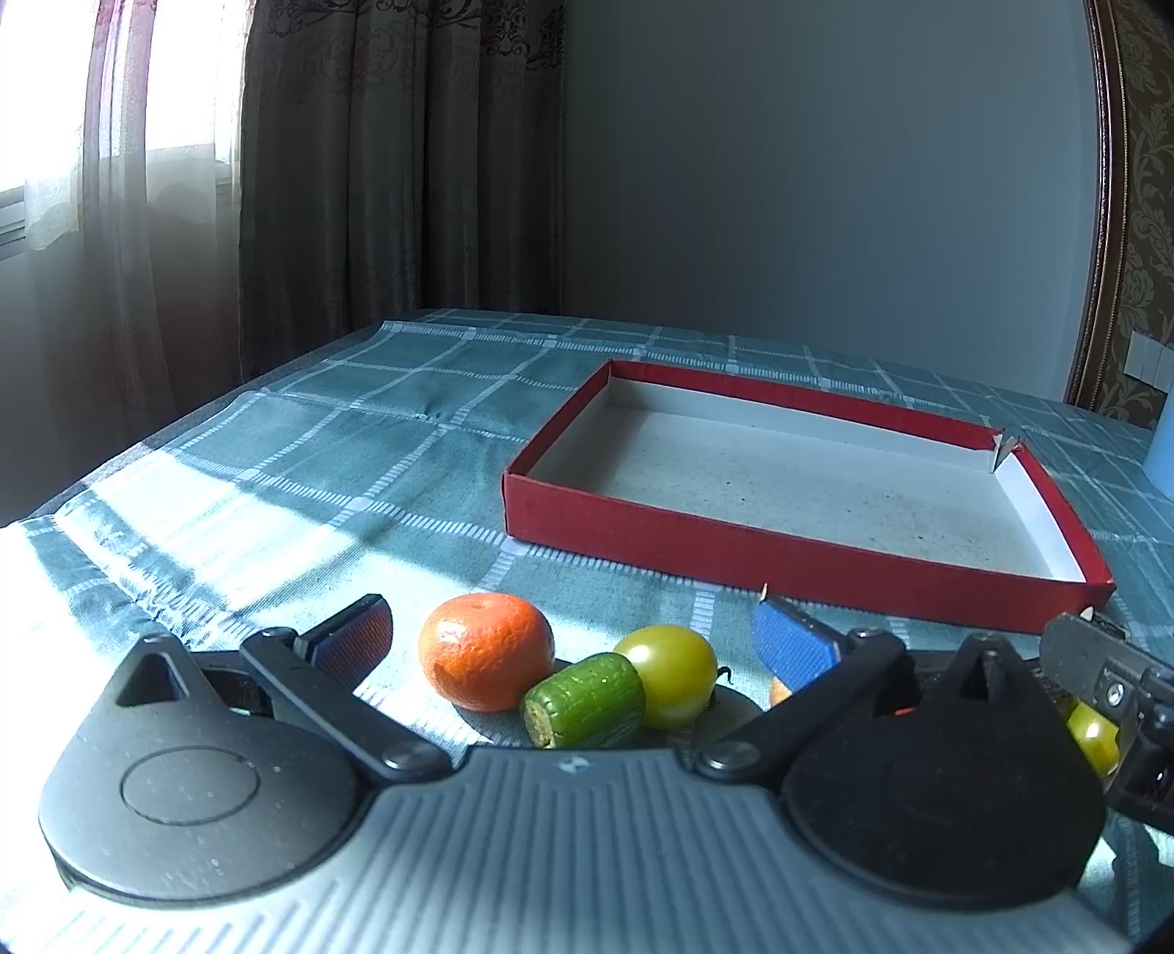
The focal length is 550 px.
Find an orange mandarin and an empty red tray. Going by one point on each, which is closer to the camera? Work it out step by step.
Orange mandarin: pixel (483, 648), depth ≈ 15.4 cm
Empty red tray: pixel (732, 547), depth ≈ 21.3 cm
Comparison: 15.4 < 21.3
Closer: orange mandarin
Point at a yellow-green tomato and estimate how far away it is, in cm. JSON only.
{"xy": [668, 673], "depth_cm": 15.4}
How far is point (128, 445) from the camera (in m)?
0.586
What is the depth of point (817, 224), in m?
0.991
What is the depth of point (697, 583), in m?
0.231
